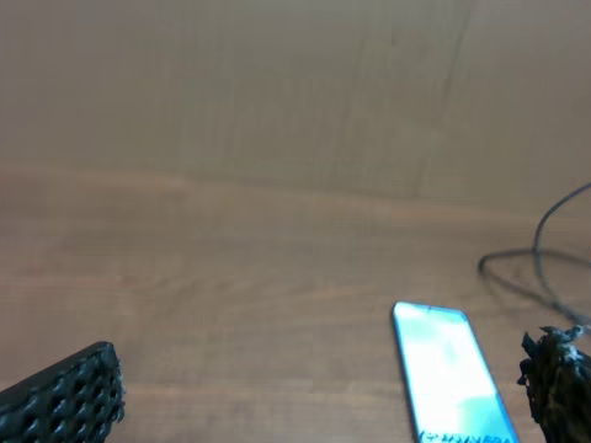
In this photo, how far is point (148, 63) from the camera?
537mm

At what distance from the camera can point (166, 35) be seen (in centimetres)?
52.4

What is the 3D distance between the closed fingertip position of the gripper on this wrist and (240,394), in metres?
0.222

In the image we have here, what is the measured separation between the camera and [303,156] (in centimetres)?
61.8

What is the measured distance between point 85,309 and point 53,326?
27 mm

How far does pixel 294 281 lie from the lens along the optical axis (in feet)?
1.381

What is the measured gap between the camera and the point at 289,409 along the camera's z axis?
0.287m

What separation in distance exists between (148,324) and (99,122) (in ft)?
1.147

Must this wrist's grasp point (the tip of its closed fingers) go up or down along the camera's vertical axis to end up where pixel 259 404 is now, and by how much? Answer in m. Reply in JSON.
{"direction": "down", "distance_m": 0.097}

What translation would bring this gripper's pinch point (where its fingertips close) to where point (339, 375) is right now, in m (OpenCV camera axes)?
(0.032, 0.090, 0.224)

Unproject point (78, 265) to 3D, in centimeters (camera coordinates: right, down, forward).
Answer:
(-20.9, 4.2, 39.5)

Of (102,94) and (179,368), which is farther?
(102,94)

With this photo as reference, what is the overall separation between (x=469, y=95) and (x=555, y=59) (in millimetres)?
141

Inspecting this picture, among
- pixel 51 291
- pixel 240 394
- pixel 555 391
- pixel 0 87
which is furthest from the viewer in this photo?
pixel 0 87

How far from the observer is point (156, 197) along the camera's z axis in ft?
1.776

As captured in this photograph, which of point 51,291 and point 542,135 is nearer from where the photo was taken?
point 51,291

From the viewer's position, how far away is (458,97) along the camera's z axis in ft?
1.969

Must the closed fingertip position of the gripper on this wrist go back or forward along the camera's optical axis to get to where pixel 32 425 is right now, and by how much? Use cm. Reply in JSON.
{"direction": "back", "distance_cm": 2.8}

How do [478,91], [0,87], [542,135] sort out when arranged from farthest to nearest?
[542,135], [478,91], [0,87]

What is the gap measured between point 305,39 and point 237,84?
0.112 m

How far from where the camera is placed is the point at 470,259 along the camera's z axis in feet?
1.696

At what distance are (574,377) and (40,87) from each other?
2.094 feet

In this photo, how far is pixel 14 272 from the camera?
374 millimetres

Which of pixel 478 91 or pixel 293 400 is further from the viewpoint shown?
pixel 478 91

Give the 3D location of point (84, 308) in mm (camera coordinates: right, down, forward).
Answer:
(-179, 74, 347)

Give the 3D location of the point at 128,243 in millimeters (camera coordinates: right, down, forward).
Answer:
(-179, 23, 440)

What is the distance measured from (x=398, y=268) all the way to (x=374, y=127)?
9.56 inches
